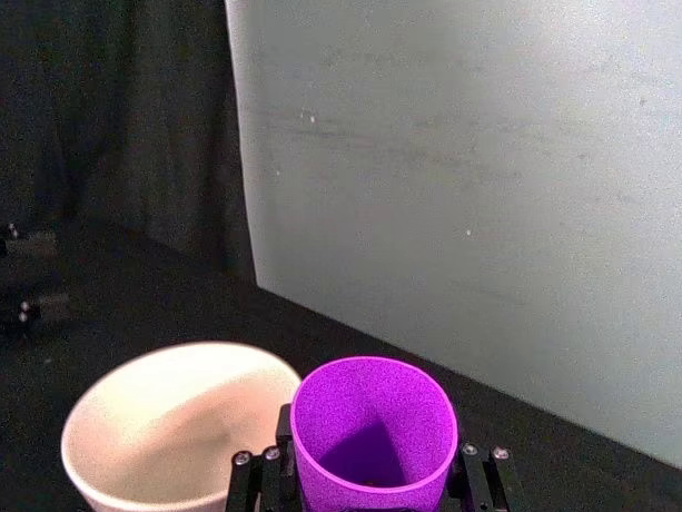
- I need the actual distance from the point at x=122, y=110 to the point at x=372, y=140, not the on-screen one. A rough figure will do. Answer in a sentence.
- The point at x=372, y=140 lies at a distance from the point at x=122, y=110 of about 472 mm.
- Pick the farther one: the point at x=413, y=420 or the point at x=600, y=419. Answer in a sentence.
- Ranking the point at x=413, y=420 and the point at x=600, y=419 by depth, the farther comes out as the point at x=600, y=419.
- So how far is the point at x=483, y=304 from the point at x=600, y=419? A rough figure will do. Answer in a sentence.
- In the real scene, the point at x=483, y=304 and the point at x=600, y=419 are separated by 236 mm, point to point.
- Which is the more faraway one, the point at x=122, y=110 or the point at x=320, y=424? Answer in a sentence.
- In terms of distance to the camera, between the point at x=122, y=110 and the point at x=320, y=424 the larger belongs to the point at x=122, y=110.
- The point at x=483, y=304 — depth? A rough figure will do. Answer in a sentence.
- From where the picture was taken, the point at x=483, y=304 is about 712 mm away.
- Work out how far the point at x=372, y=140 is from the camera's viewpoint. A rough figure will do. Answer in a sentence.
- In this image, the depth of the point at x=372, y=140 is roughly 752 mm.
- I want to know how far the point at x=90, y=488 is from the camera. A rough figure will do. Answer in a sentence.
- Looking through the camera, the point at x=90, y=488 is about 200 mm away.
